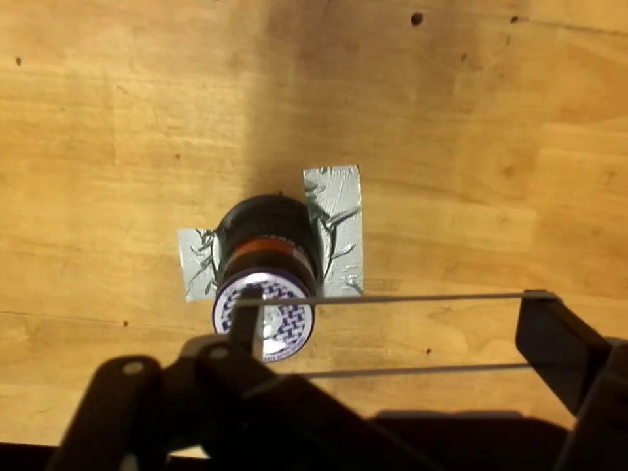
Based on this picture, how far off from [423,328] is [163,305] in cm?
24.9

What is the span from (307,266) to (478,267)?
0.19 metres

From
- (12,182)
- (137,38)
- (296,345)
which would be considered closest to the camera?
(296,345)

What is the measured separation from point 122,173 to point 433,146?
26.7 centimetres

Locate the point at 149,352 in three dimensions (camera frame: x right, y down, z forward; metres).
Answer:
(-0.160, 0.115, 0.463)

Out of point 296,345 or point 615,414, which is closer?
point 615,414

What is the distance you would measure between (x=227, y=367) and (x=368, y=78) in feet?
1.08

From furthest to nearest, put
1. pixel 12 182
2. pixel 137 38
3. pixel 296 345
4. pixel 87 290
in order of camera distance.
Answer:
pixel 87 290 > pixel 12 182 > pixel 137 38 > pixel 296 345

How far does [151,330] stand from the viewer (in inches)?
17.92

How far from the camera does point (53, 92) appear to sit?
0.39 meters

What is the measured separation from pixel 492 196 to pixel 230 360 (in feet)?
1.20

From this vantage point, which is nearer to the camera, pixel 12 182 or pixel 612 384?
pixel 612 384

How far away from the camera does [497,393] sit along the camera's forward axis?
0.49m

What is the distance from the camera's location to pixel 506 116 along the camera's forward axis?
1.327 feet

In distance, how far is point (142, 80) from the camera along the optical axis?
1.266ft

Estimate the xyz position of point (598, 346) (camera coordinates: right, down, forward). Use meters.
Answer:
(0.074, 0.029, 0.127)

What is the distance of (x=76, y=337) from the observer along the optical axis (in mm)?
455

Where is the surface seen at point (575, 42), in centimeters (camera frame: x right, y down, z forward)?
(20.8, -15.3, 38.9)

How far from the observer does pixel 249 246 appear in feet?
1.08

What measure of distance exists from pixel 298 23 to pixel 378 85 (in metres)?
0.08

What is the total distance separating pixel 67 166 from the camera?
0.41m

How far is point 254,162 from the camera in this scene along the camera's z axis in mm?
409

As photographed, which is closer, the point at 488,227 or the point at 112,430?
the point at 112,430
